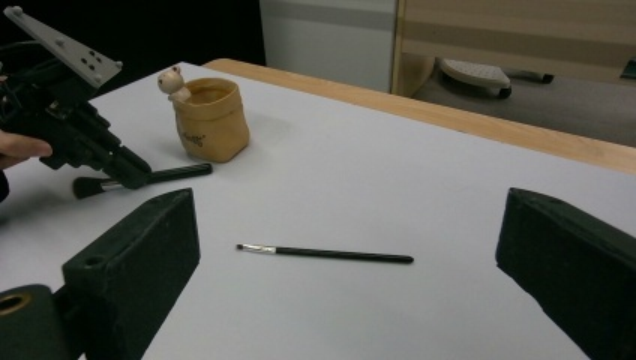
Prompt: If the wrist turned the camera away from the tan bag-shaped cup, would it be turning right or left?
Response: Right

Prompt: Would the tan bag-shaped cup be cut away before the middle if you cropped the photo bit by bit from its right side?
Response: No

